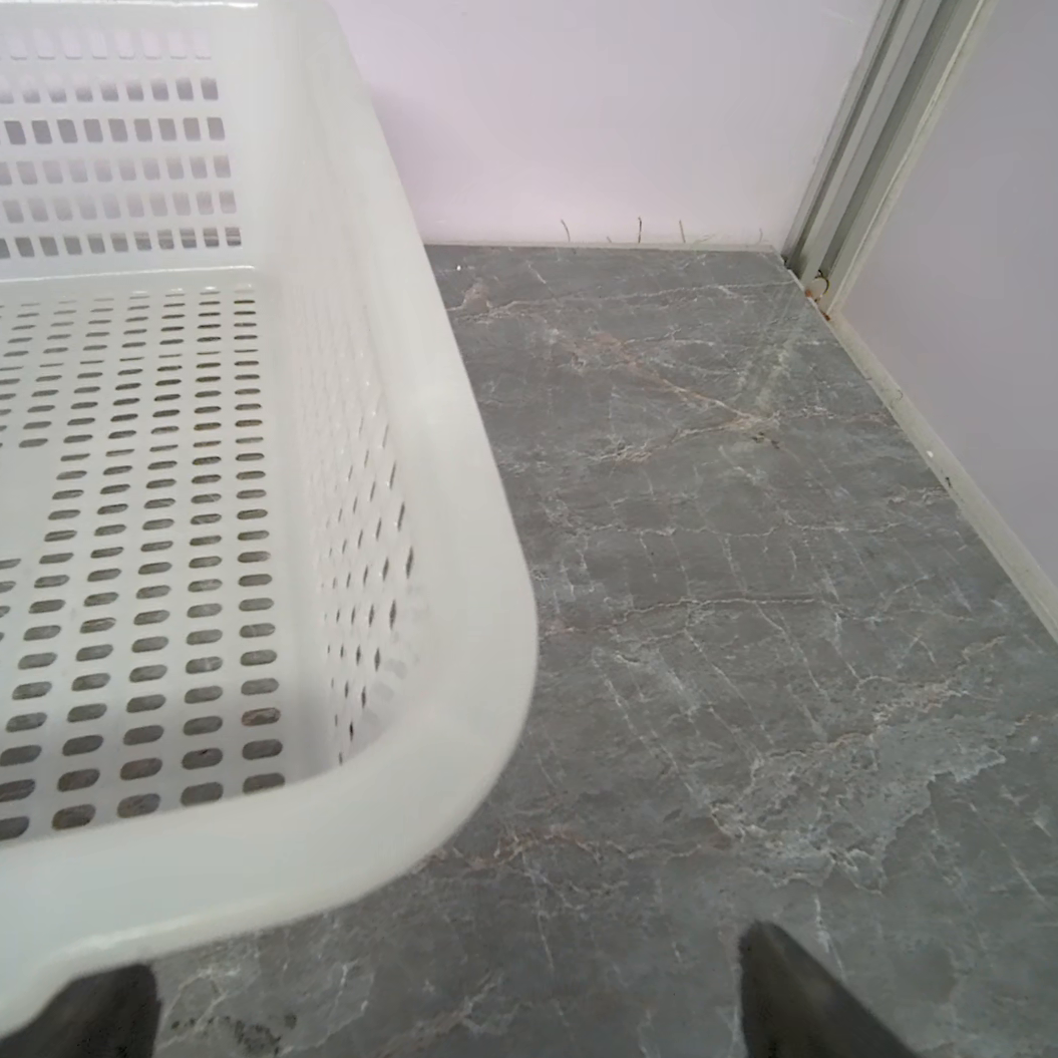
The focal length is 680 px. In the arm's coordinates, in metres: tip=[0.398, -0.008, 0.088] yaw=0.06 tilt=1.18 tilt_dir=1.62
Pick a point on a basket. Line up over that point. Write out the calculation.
Basket: at (4, 608)
Spot straight below the gripper: (430, 1053)
Gap right in the picture ≈ -0.133 m
Gap up in the picture ≈ 0.109 m
Picture right, in the arm's axes = (cos(yaw), sin(yaw)) = (cos(0.06), sin(0.06)) = (0.998, 0.060)
Picture up, in the arm's axes = (-sin(yaw), cos(yaw)) = (-0.060, 0.998)
Move = gap right × picture right + gap up × picture up = -0.133 × (0.998, 0.060) + 0.109 × (-0.060, 0.998) = (-0.139, 0.101) m
New position = tip + move = (0.398, -0.008) + (-0.139, 0.101) = (0.259, 0.093) m
Distance to move = √((-0.139)² + 0.101²) = 0.172 m
Lined up to begin with (within 0.02 m)? 0.172 ≥ 0.02, so no
